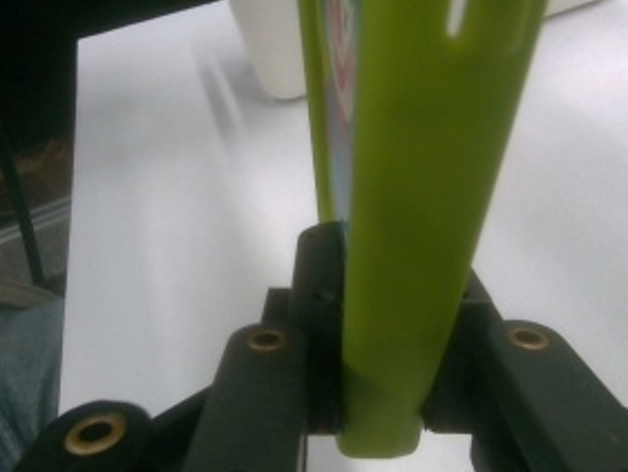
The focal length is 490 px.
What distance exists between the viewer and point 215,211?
0.870 ft

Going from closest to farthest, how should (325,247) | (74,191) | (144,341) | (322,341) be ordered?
(322,341)
(325,247)
(144,341)
(74,191)

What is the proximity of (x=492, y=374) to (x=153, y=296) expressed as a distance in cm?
19.6

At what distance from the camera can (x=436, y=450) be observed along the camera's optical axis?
0.545ft

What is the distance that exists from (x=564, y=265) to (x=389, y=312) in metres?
0.167

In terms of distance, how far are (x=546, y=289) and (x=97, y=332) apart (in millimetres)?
199

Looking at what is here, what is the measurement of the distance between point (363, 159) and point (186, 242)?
211 millimetres

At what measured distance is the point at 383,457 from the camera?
0.285 feet

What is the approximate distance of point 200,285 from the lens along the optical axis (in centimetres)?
23.4

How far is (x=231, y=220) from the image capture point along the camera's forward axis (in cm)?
25.9

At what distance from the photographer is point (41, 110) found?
45.76 inches

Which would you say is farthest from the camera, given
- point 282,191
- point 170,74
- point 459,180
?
point 170,74

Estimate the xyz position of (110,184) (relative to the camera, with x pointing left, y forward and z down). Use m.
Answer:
(0.124, 0.298, -0.031)

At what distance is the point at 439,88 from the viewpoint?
0.049 m

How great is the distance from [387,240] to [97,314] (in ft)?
0.685

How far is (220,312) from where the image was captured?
222mm

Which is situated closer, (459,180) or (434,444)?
(459,180)

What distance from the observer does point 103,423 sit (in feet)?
0.202

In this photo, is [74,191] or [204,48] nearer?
[74,191]

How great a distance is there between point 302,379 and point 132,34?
454mm

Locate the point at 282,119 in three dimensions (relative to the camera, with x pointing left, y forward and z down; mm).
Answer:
(20, 310, -74)

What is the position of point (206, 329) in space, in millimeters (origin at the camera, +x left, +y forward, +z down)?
(47, 216, 41)

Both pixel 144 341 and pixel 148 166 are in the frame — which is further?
pixel 148 166
